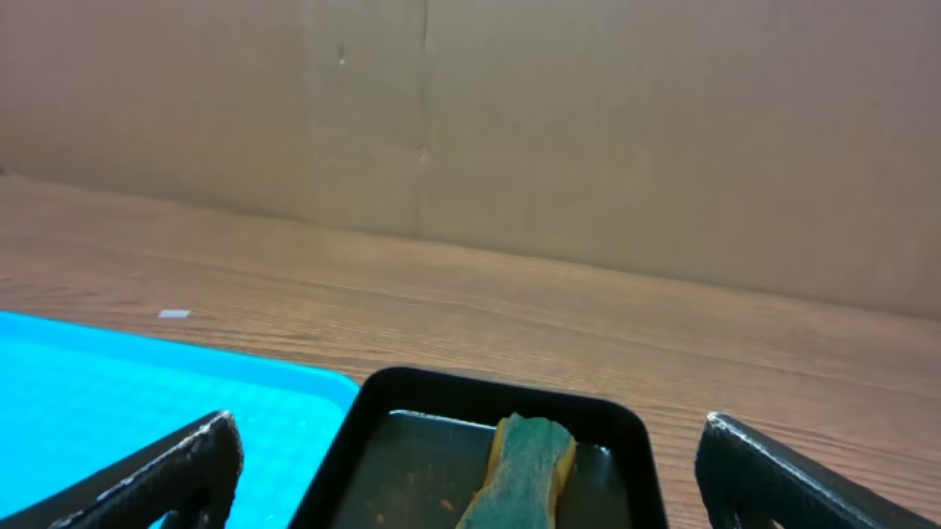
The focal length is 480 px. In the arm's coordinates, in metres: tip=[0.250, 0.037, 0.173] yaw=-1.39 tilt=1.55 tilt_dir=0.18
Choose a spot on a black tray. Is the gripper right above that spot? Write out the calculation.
Black tray: at (463, 470)
Where the gripper would land: below the picture
Error right in the picture ≈ 0.013 m
Error up in the picture ≈ 0.147 m
Picture right, in the arm's axes = (cos(yaw), sin(yaw)) = (cos(-1.39), sin(-1.39)) = (0.180, -0.984)
Picture up, in the arm's axes = (-sin(yaw), cos(yaw)) = (0.984, 0.180)
Move = error right · picture right + error up · picture up = 0.013 · (0.180, -0.984) + 0.147 · (0.984, 0.180) = (0.147, 0.014) m
Goal = tip + move = (0.250, 0.037) + (0.147, 0.014) = (0.397, 0.051) m
Distance to move = √(0.147² + 0.014²) = 0.148 m
Lined up (within 0.02 m)? 0.148 ≥ 0.02, so no
